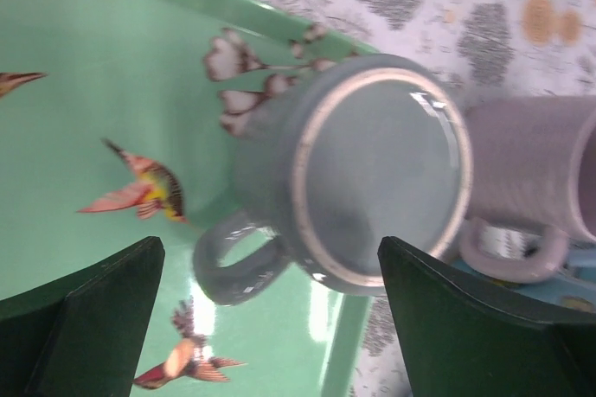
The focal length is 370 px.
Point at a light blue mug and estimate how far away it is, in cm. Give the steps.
Position in the image: (354, 169)
Endpoints: (323, 73), (337, 290)
Apparent size = sqrt((337 - 323)**2 + (290 - 73)**2) = 217 px
True size ~ 8.6 cm
Depth = focal length * true size / apparent size = 370 * 8.6 / 217 = 14.7 cm
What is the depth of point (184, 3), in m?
0.192
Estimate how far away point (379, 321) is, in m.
0.278
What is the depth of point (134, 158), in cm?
19.4
